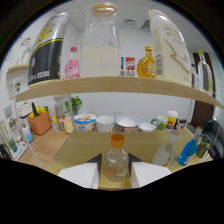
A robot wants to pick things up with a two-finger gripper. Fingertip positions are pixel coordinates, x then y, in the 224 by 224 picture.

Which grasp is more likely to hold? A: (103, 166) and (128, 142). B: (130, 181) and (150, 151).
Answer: A

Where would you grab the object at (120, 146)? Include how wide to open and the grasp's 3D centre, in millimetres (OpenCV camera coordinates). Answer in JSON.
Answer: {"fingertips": [[100, 152], [133, 154]], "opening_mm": 49, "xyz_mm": [8, 61, 118]}

